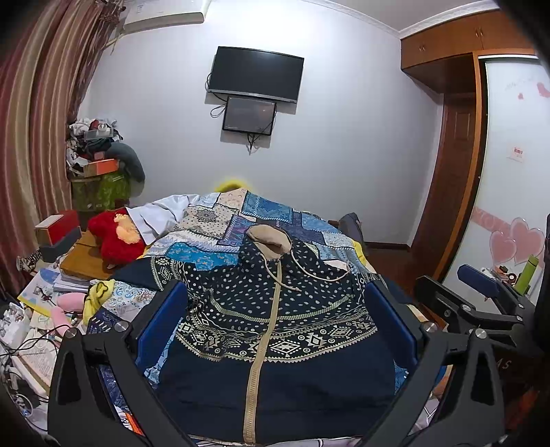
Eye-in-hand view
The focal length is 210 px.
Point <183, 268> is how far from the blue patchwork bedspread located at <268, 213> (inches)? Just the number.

22.7

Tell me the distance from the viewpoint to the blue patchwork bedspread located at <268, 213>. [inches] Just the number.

41.9

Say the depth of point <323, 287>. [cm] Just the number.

57.1

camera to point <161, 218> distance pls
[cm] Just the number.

80.8

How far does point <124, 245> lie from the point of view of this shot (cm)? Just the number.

58.6

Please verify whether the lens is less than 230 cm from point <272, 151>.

yes

